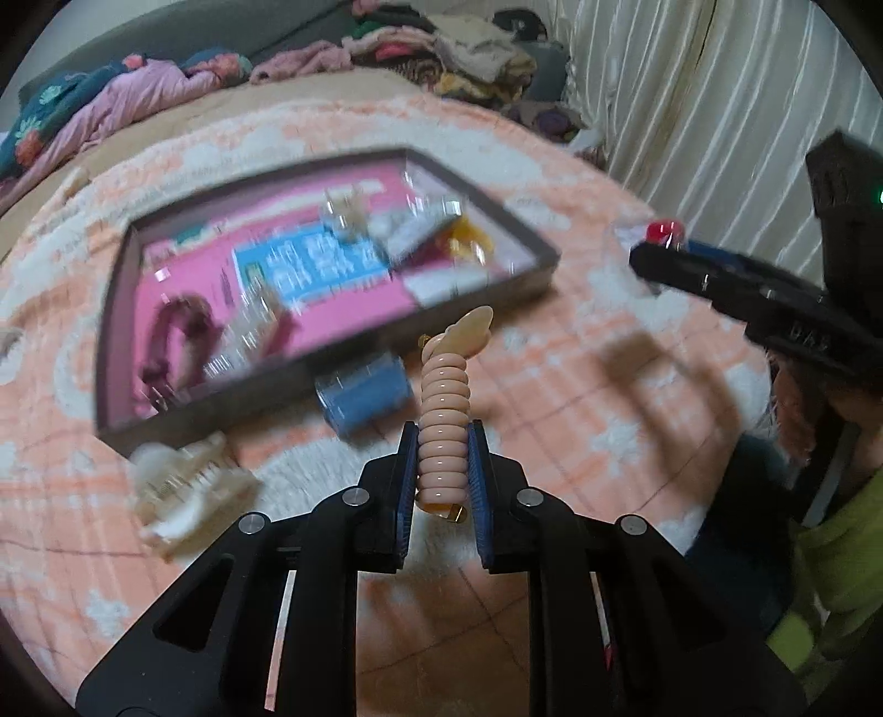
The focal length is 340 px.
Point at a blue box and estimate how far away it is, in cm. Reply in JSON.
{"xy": [367, 395], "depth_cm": 15.2}
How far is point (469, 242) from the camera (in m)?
0.24
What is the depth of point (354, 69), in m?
1.03
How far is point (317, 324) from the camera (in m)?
0.20
